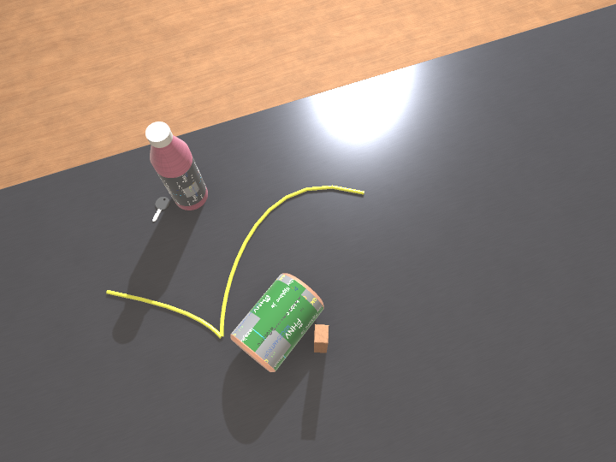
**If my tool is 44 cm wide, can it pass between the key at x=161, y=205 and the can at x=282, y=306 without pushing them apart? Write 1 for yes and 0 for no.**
0

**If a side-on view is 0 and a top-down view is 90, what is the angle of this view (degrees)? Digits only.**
67

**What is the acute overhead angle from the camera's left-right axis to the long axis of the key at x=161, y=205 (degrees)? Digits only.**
89

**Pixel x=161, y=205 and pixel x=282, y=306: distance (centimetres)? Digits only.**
27

